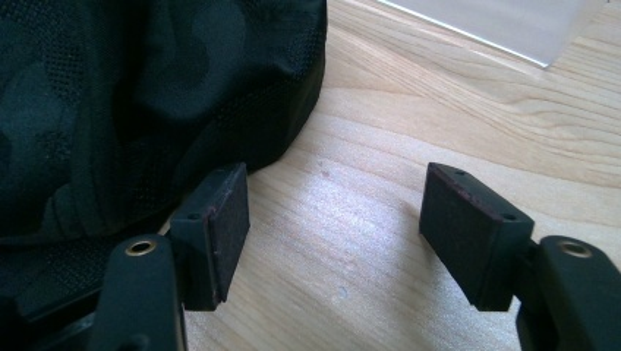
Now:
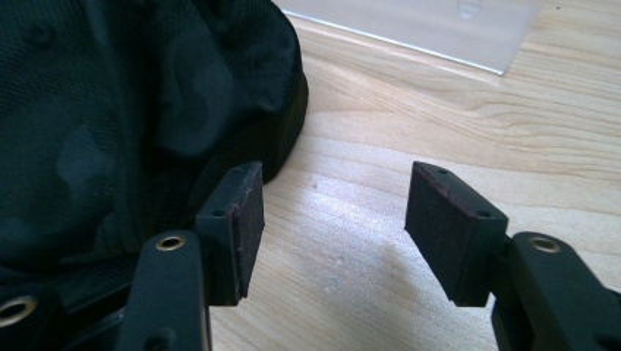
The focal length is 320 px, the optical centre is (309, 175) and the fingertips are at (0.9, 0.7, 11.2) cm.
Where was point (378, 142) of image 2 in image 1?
[403, 129]
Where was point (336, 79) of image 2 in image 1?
[357, 53]
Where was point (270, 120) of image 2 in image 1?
[286, 85]
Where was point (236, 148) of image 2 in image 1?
[240, 117]
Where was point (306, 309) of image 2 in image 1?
[308, 321]
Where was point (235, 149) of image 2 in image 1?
[238, 117]
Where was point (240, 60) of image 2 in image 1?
[253, 9]
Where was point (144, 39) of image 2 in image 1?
out of view
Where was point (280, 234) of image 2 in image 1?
[282, 227]
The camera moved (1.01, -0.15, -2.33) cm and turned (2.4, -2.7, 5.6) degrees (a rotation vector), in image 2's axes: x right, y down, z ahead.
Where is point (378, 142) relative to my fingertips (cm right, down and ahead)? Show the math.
Match in image 1: (403, 129)
Lens distortion: small
With the camera's turn undone = (403, 129) rotated by (-2.4, 2.7, -5.6) degrees = (415, 132)
Shift in x = 415 − 378 = 37 px
Pixels from centre = 415 − 309 = 106 px
Depth = (focal length × move right − pixels from centre × move ahead) / shift = (320 × 1.01 − 106 × (-2.33)) / 37 = (323.2 − (-246.98)) / 37 = 570.18 / 37 = 15.4 cm
Right of the camera = (x − centre x) × depth / focal length = (378 − 309) × 15.4 / 320 = 3.3 cm
Down from the camera = (y − centre y) × depth / focal length = (142 − 175) × 15.4 / 320 = -1.6 cm
Offset = (right, down, depth) − fingertips = (3.3, -1.6, 15.4) − (0.9, 0.7, 11.2) = (2.4, -2.3, 4.2) cm
Between the fingers? no
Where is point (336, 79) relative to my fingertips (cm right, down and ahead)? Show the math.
Match in image 1: (357, 53)
Lens distortion: small
With the camera's turn undone = (357, 53) rotated by (-2.4, 2.7, -5.6) degrees = (360, 63)
Shift in x = 360 − 336 = 24 px
Pixels from centre = 360 − 309 = 51 px
Depth = (focal length × move right − pixels from centre × move ahead) / shift = (320 × 1.01 − 51 × (-2.33)) / 24 = (323.2 − (-118.83)) / 24 = 442.03 / 24 = 18.4 cm
Right of the camera = (x − centre x) × depth / focal length = (336 − 309) × 18.4 / 320 = 1.6 cm
Down from the camera = (y − centre y) × depth / focal length = (79 − 175) × 18.4 / 320 = -5.5 cm
Offset = (right, down, depth) − fingertips = (1.6, -5.5, 18.4) − (0.9, 0.7, 11.2) = (0.7, -6.2, 7.2) cm
Between the fingers? no
